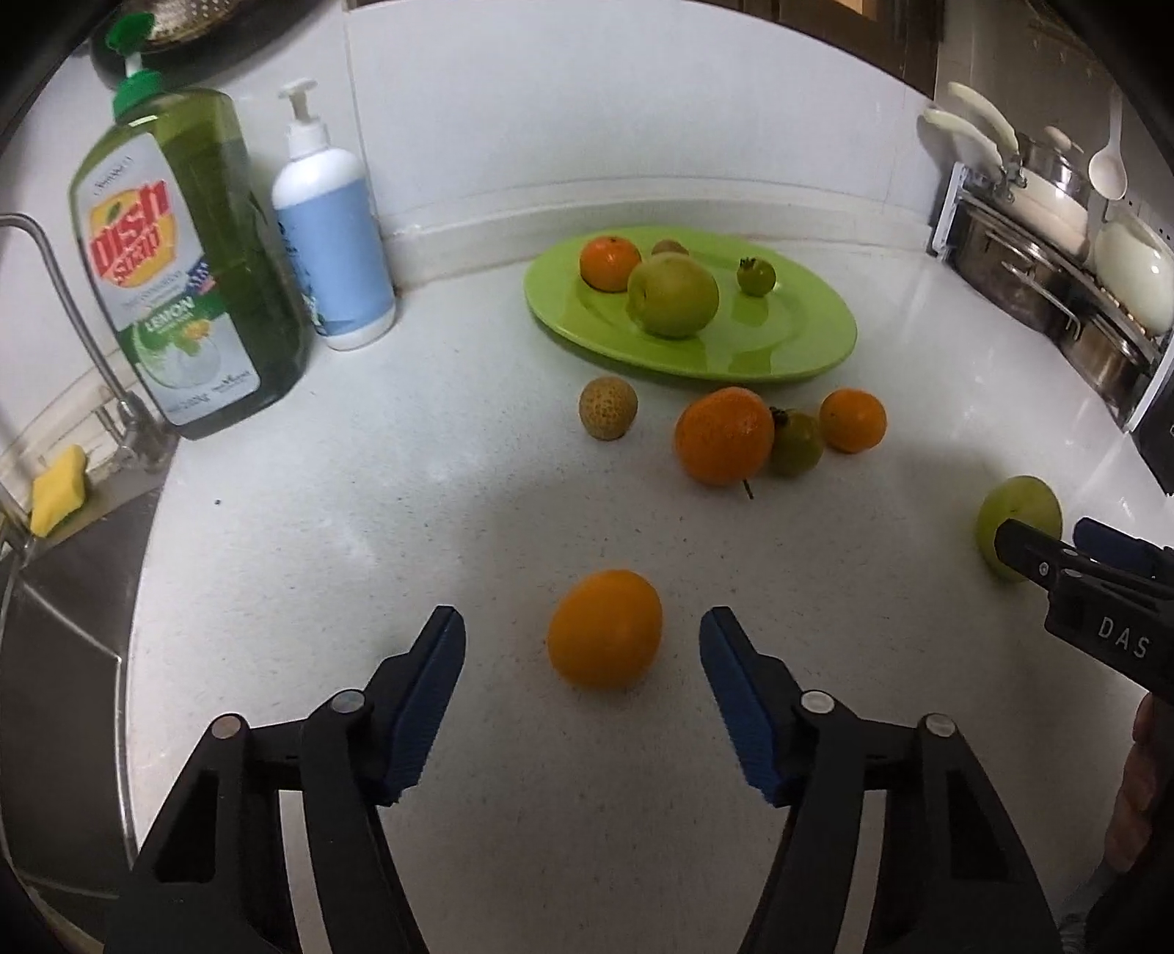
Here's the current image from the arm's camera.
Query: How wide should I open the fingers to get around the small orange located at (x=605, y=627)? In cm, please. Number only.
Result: 3.3
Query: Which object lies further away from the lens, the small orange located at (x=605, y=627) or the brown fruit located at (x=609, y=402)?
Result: brown fruit
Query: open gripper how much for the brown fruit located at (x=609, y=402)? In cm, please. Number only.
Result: 2.6
